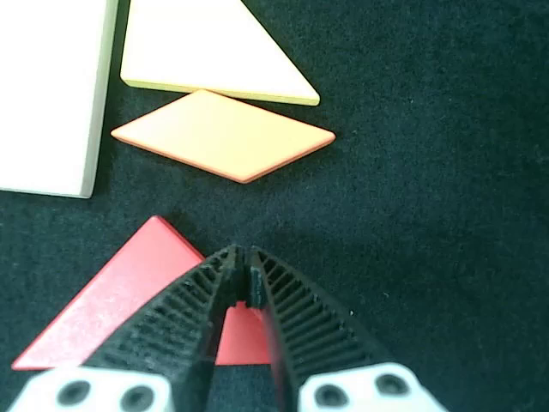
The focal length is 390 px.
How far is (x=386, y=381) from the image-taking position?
0.08 metres

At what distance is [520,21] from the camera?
0.452 ft

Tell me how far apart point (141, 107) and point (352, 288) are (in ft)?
0.32

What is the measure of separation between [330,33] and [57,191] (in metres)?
0.11

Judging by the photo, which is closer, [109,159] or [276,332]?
[276,332]

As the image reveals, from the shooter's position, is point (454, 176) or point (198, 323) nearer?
point (198, 323)

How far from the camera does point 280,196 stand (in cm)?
13.5

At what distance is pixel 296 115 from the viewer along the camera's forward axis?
13.7 cm

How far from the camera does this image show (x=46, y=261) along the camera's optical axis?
5.32 inches

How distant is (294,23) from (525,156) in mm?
92

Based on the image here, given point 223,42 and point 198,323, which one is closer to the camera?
point 198,323

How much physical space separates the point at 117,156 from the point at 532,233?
5.71 inches

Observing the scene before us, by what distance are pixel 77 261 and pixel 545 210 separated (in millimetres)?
161

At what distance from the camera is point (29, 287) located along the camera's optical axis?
13.5 cm

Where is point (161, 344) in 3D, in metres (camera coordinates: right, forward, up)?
(-0.024, 0.087, -0.032)

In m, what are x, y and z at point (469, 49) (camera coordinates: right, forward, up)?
(0.070, 0.137, 0.053)

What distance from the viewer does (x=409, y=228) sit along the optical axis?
0.439 ft

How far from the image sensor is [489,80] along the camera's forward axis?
13.6 cm

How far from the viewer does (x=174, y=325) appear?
0.302ft

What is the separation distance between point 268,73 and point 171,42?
0.04m

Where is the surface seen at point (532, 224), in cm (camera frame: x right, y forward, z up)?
(8.9, 13.3, -0.8)
